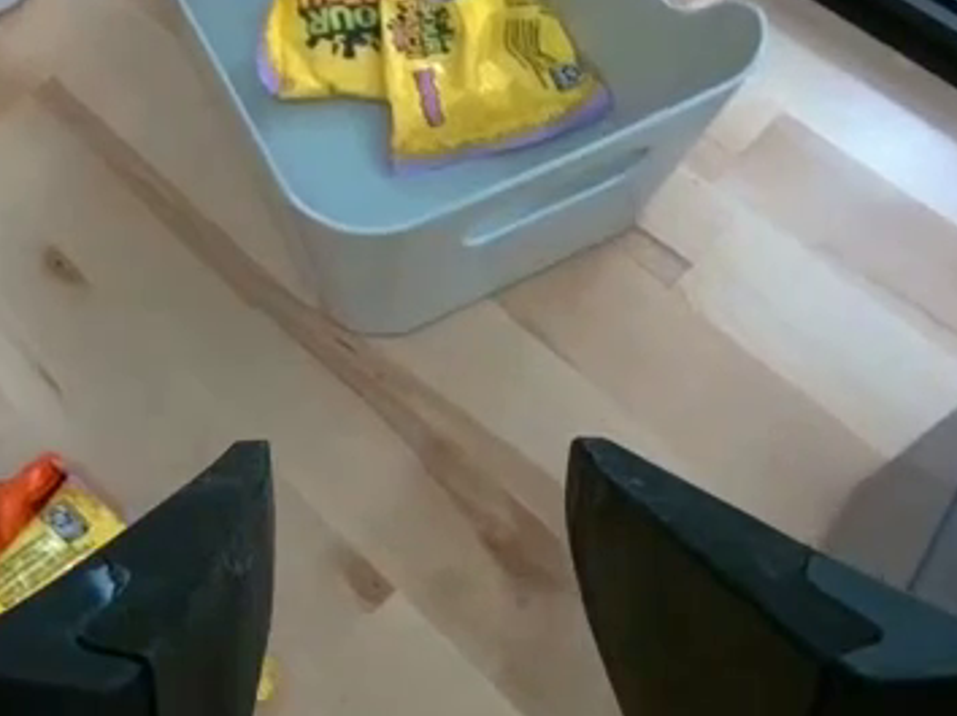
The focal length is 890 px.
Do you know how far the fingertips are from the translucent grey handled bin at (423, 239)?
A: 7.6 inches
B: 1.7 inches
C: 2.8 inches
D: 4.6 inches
D
